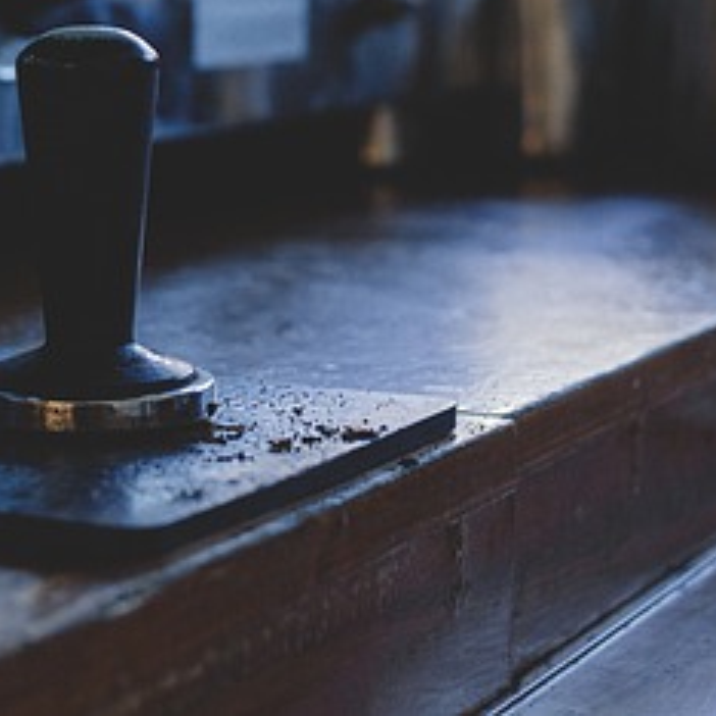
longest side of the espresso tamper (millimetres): 97
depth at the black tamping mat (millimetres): 818
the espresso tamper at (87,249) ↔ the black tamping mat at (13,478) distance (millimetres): 69
